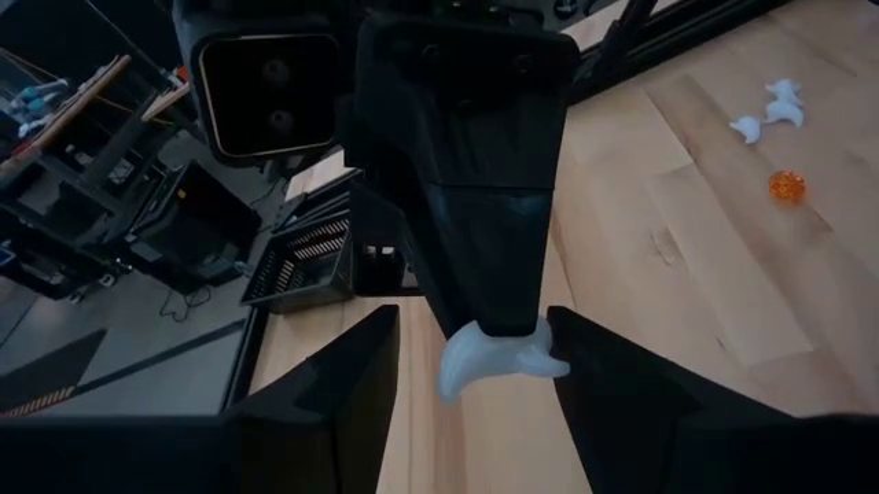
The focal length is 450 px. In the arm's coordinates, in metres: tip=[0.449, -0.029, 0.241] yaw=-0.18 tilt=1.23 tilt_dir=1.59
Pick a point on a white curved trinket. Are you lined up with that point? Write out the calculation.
White curved trinket: pixel (501, 364)
Spot straight below the gripper: (483, 328)
Error right in the image ≈ 0.006 m
Error up in the image ≈ -0.016 m
Image right, in the arm's axes = (cos(yaw), sin(yaw)) = (cos(-0.18), sin(-0.18)) = (0.984, -0.179)
Image up, in the arm's axes = (-sin(yaw), cos(yaw)) = (0.179, 0.984)
Move = error right * image right + error up * image up = 0.006 * (0.984, -0.179) + (-0.016) * (0.179, 0.984) = (0.003, -0.017) m
New position = tip + move = (0.449, -0.029) + (0.003, -0.017) = (0.452, -0.046) m
Length of the move = sqrt(0.003^2 + (-0.017)^2) = 0.017 m
Lined up (within 0.02 m)? 0.017 < 0.02, so yes
